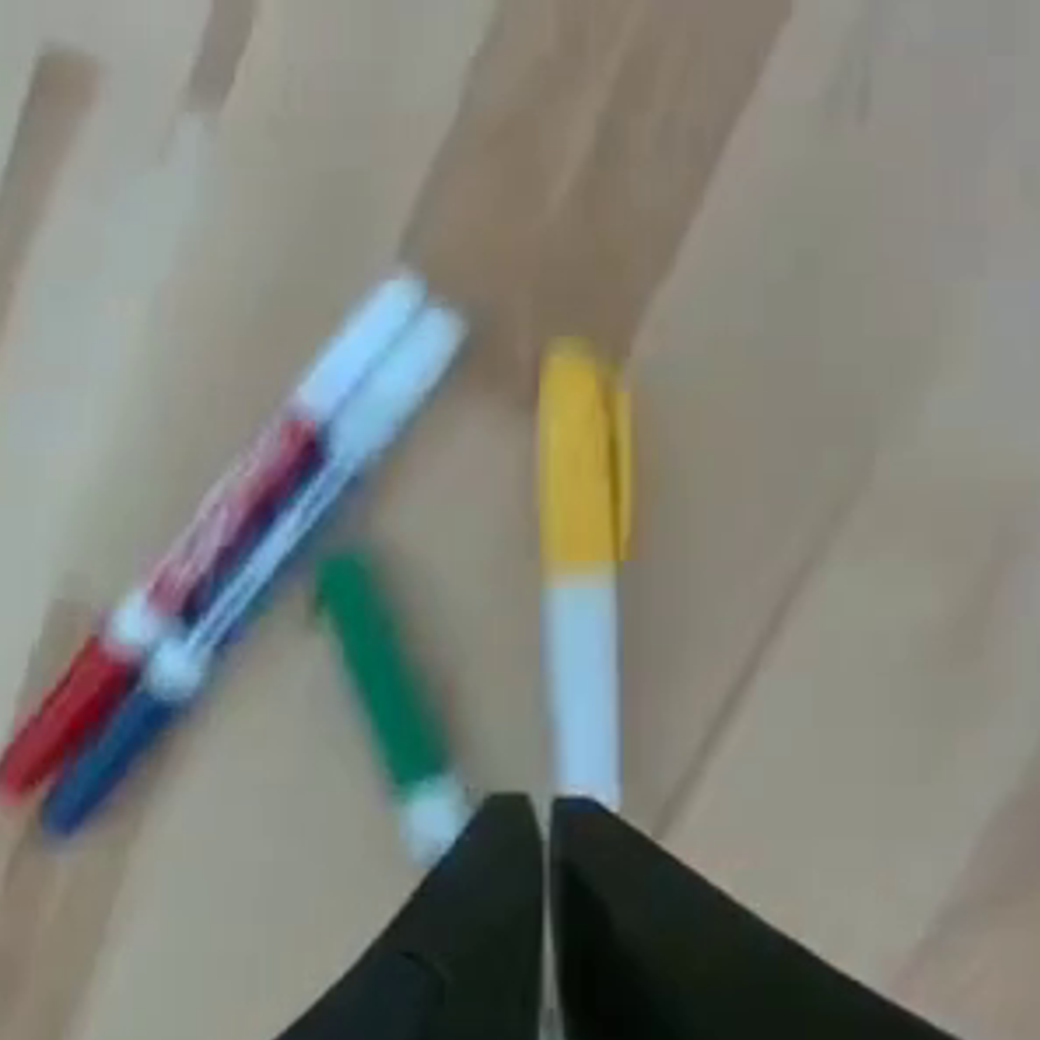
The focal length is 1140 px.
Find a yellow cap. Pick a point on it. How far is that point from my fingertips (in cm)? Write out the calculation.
Where the fingertips would meet: at (542, 829), depth ≈ 10.9 cm
Yellow cap: at (579, 390), depth ≈ 18.6 cm
Forward = object depth - fingertip depth = 18.6 - 10.9 = 7.7 cm
Right of the fingertips ≈ 1.4 cm
Down from the fingertips ≈ -5.8 cm
Straight-line distance = √(forward² + right² + down²) = √(7.7² + 1.4² + (-5.8)²) = 9.7 cm
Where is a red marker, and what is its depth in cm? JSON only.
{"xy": [281, 456], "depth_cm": 20.7}
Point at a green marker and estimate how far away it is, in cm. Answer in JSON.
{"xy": [407, 733], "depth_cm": 20.6}
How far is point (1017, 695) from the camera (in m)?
0.178
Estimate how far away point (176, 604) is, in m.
0.217
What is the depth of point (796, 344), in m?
0.182
